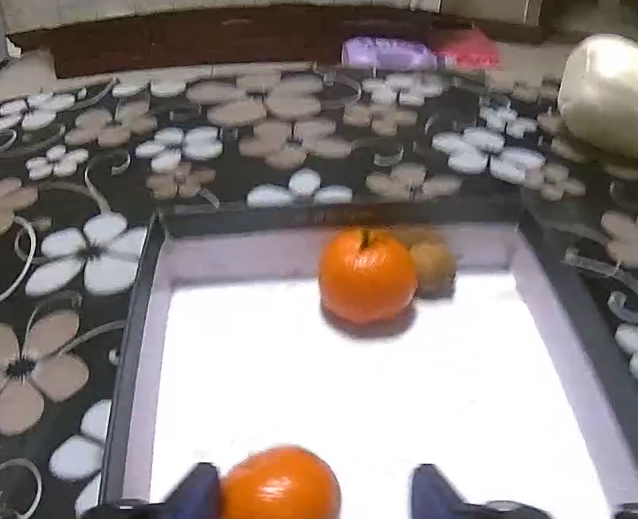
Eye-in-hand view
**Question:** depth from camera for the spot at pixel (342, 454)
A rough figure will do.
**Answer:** approx. 211 mm

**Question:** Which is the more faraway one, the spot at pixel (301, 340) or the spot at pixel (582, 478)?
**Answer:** the spot at pixel (301, 340)

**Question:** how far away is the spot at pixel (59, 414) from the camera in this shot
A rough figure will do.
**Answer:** approx. 224 mm

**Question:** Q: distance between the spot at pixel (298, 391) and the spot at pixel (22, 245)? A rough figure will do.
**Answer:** approx. 189 mm

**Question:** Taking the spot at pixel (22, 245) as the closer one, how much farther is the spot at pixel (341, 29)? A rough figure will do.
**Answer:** approx. 1375 mm

